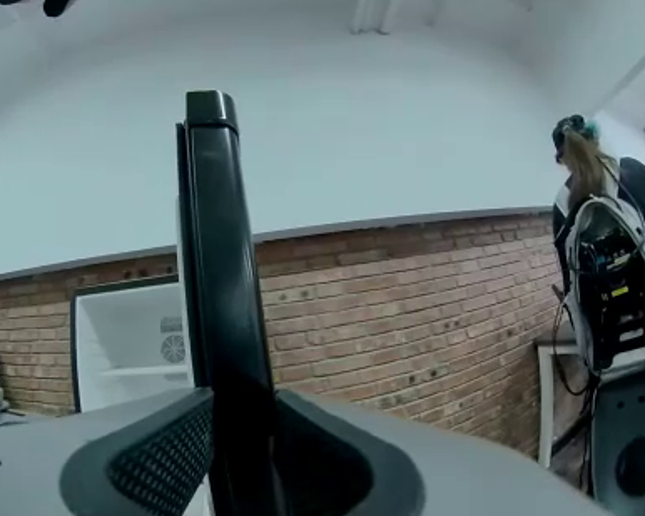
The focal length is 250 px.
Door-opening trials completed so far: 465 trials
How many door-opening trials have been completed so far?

So far, 465 trials have been completed.

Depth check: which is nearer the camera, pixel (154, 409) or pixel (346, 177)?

pixel (154, 409)

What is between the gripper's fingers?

A tall, glossy black upright edge, which looks like the side of a door, is between the fingers.

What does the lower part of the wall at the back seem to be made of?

It seems to be made of brown bricks.

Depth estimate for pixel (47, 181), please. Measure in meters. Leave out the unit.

0.72

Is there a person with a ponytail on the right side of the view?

Yes, someone with a ponytail is on the right.

